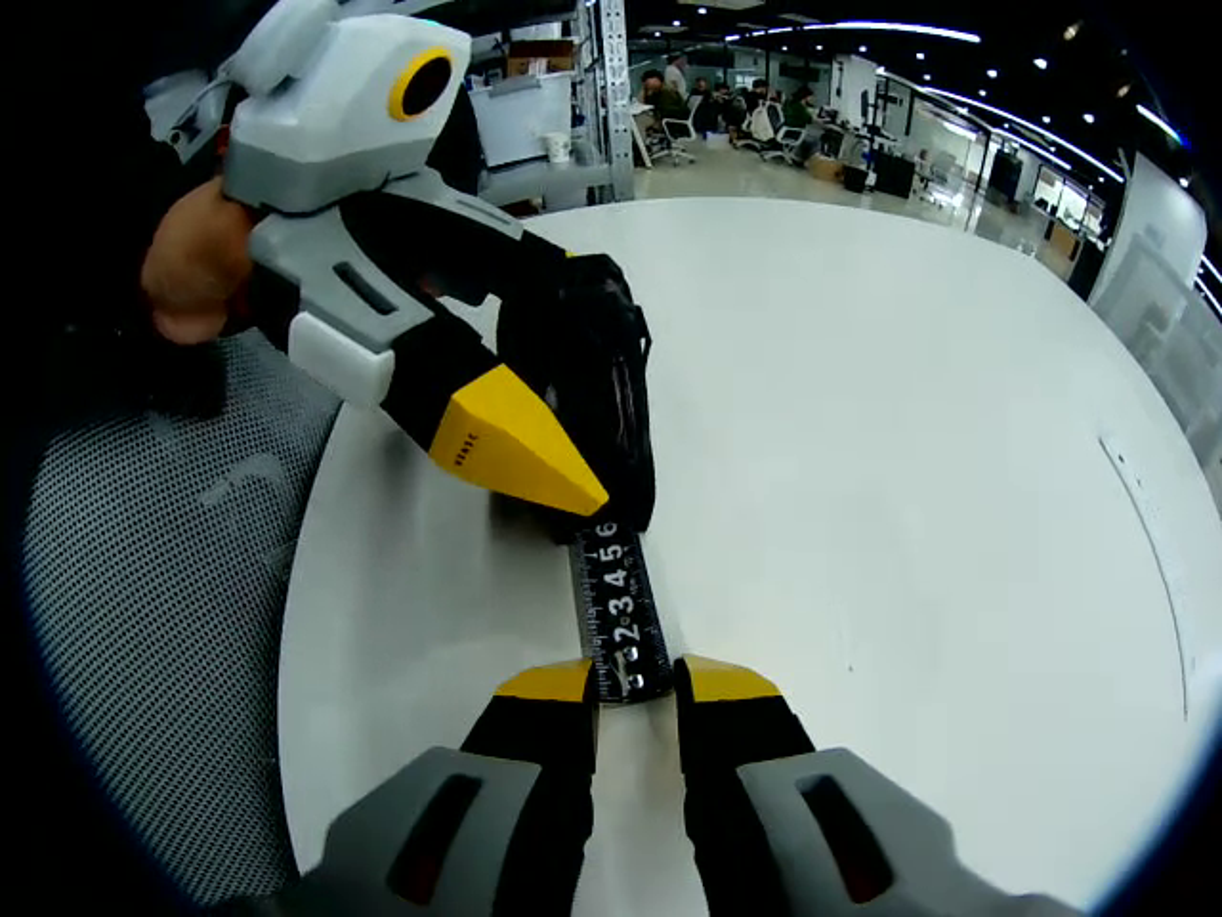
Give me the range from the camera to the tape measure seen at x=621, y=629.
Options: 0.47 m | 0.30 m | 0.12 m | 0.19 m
0.12 m
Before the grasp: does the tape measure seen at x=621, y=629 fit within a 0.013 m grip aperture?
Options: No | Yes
No
